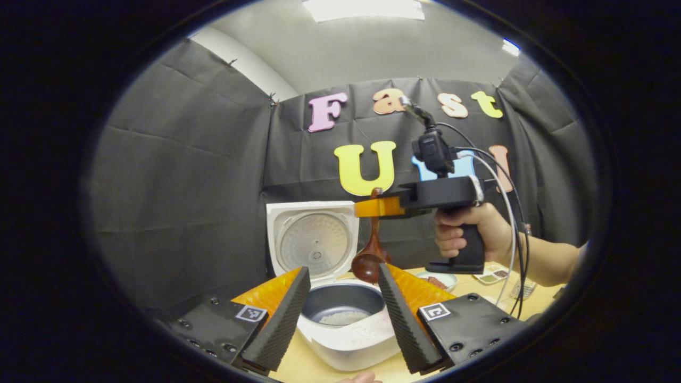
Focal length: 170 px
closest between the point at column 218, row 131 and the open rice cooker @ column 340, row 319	The open rice cooker @ column 340, row 319.
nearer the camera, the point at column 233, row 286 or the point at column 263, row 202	The point at column 233, row 286.
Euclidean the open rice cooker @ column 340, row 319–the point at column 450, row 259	41.5 centimetres.
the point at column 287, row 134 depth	109.0 centimetres.
